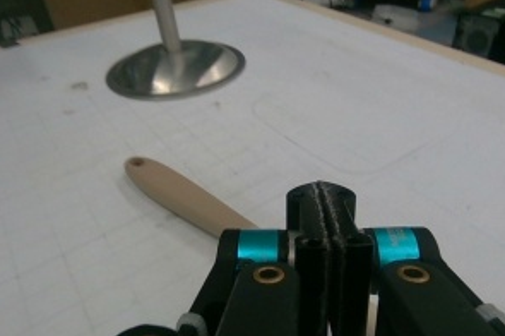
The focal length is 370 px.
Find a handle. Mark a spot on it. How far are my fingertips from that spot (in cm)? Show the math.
Where the fingertips would meet: at (308, 223), depth ≈ 11.2 cm
Handle: at (182, 198), depth ≈ 22.3 cm
Forward = object depth - fingertip depth = 22.3 - 11.2 = 11.1 cm
Right of the fingertips ≈ -6.7 cm
Down from the fingertips ≈ -0.9 cm
Straight-line distance = √(forward² + right² + down²) = √(11.1² + (-6.7)² + (-0.9)²) = 13.0 cm
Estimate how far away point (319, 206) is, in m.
0.090
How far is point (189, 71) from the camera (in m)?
0.384
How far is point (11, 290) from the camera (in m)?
0.198
